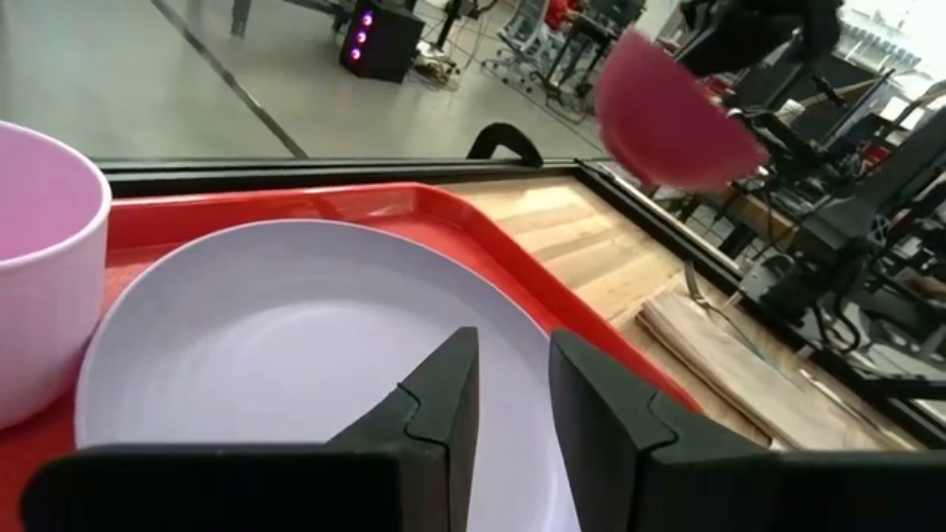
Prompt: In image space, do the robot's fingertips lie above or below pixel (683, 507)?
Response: above

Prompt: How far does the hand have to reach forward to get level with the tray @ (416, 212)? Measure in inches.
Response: 14.2 in

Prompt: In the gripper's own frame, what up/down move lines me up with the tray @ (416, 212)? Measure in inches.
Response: down 2.0 in

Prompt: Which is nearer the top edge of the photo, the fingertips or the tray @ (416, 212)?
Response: the tray @ (416, 212)

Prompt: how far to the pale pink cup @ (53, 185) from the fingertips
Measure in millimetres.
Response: 195 mm

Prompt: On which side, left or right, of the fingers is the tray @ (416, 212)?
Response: left

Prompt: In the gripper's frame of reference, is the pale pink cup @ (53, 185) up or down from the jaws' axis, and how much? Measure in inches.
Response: up 0.9 in

